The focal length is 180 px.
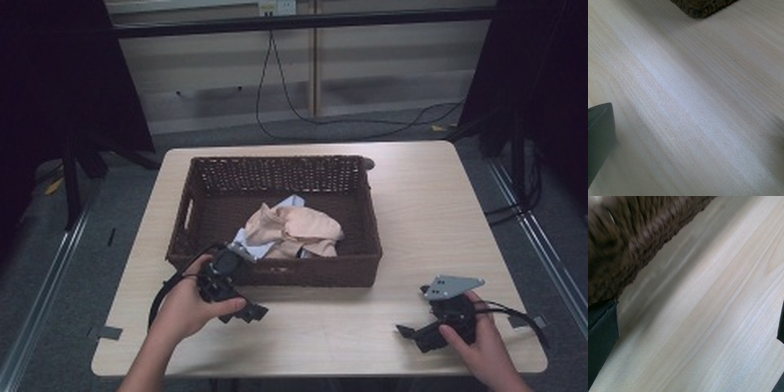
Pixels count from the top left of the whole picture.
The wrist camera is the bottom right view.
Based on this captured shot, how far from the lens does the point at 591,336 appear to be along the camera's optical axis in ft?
0.221

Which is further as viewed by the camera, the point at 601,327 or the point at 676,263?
the point at 676,263

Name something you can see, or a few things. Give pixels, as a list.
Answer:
- blurred basket wall [590, 262]

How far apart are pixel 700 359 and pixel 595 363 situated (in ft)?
0.352

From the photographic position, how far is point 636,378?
14.9 cm

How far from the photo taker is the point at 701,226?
0.570 ft

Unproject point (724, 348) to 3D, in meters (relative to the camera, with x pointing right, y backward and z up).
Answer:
(0.036, -0.166, -0.051)

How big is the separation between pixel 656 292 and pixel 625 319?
0.036m

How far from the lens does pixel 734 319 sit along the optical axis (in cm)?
17.1

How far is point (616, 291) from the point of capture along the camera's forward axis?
5.44 inches

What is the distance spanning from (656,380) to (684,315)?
0.202ft

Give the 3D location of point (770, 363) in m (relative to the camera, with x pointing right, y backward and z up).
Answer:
(0.081, -0.172, -0.068)

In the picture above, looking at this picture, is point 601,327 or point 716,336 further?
point 716,336

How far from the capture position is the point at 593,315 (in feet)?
0.241

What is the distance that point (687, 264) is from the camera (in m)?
0.167

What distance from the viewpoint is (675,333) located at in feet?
0.522

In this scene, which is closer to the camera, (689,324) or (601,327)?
(601,327)

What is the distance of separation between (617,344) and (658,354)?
0.118 ft
